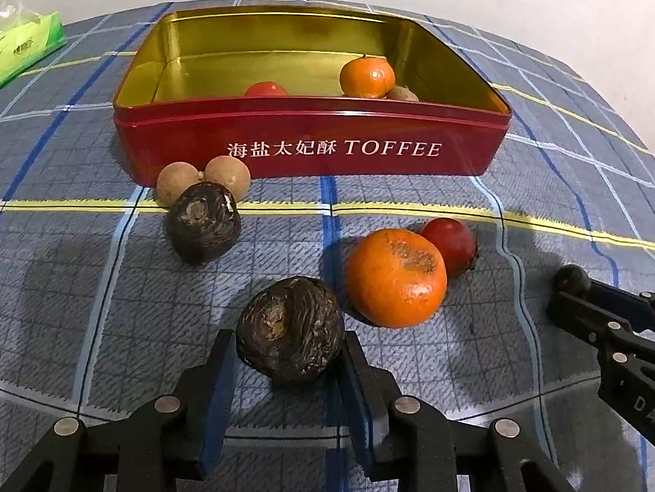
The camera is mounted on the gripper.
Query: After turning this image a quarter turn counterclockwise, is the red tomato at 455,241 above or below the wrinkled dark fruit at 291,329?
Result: above
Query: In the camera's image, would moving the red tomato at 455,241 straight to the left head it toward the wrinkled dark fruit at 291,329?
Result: yes
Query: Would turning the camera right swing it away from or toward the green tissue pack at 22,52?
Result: away from
